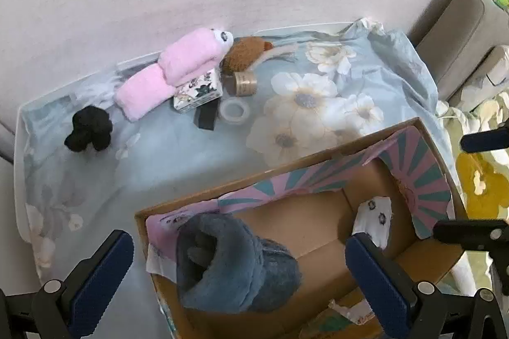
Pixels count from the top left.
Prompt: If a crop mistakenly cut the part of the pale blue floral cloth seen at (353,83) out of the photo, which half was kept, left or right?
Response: left

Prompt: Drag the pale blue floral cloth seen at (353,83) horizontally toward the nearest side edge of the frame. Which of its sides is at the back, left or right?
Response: left

